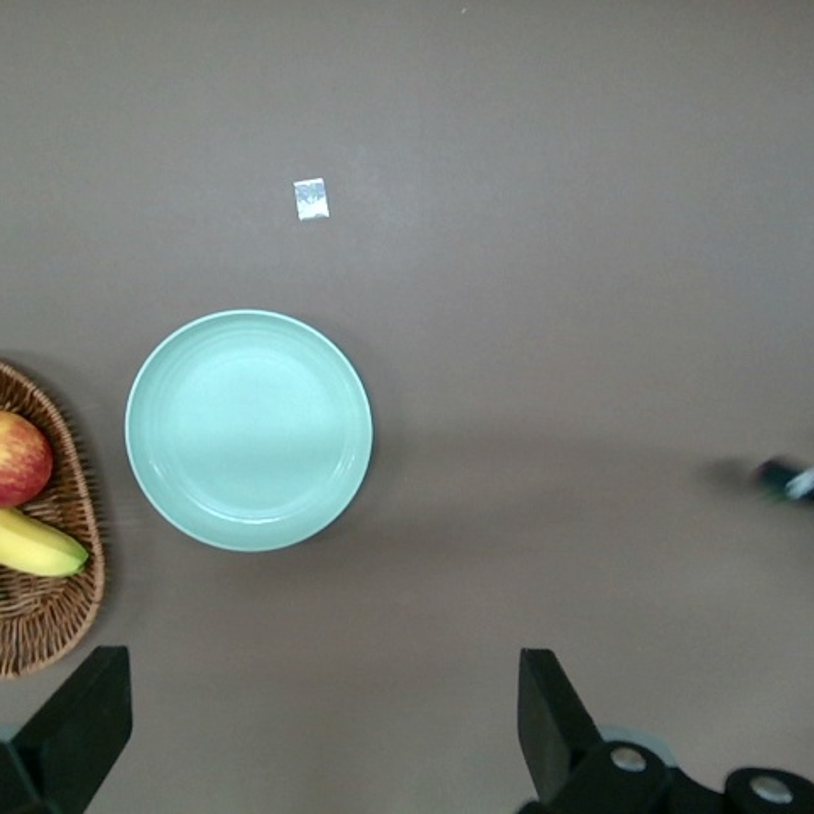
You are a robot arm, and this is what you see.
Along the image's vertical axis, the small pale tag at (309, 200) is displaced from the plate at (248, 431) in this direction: up.
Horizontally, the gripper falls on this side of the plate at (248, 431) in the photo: right
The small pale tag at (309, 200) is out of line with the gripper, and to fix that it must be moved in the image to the right.
